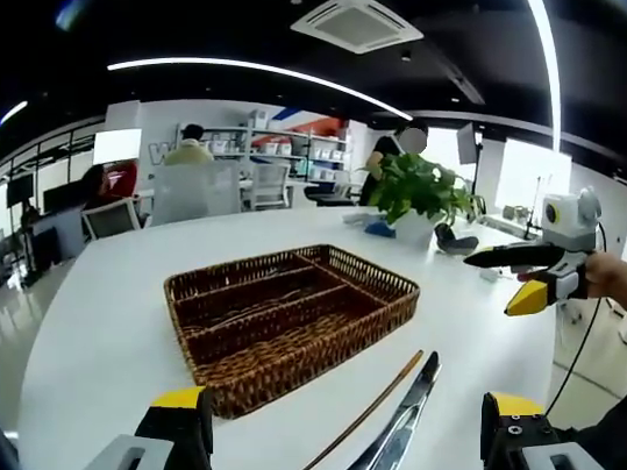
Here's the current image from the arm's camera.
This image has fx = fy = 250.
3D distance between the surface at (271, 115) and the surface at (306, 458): 5.0 meters.
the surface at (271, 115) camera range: 4.4 meters.
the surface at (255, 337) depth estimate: 0.3 meters.
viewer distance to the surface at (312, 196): 2.2 meters.
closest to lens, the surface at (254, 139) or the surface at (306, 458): The surface at (306, 458).
